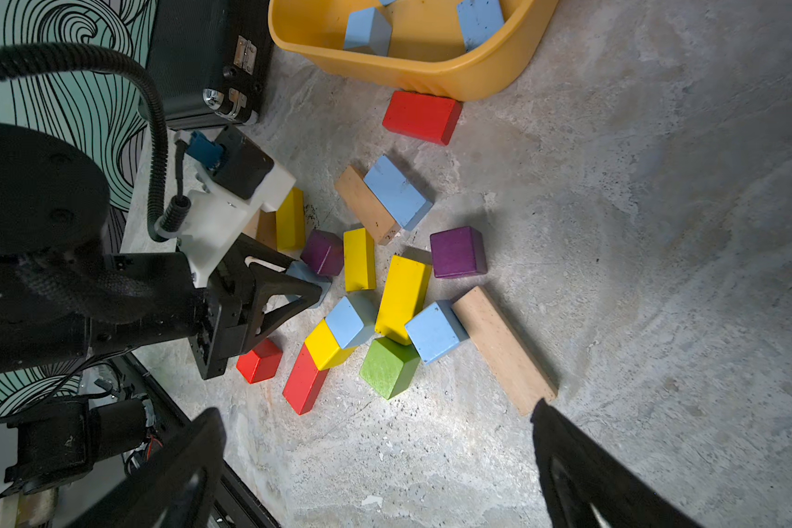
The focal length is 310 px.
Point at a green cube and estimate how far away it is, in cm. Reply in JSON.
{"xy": [388, 364], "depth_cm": 22.7}
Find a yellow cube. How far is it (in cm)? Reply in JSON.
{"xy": [325, 345], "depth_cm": 26.1}
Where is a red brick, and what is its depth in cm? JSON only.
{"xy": [421, 116], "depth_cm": 25.3}
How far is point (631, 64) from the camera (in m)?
0.193
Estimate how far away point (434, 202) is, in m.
0.254
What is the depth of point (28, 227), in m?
0.107
